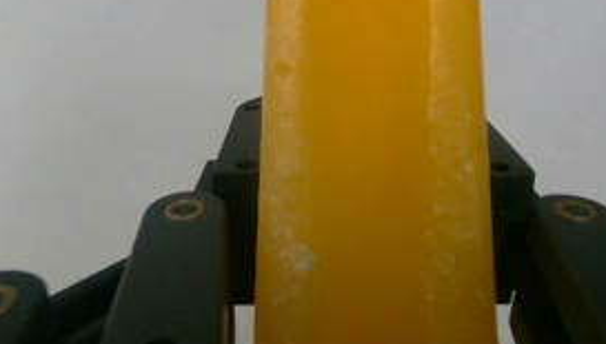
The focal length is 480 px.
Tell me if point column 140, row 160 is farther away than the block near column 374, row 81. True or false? True
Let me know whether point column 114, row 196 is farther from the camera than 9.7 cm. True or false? True
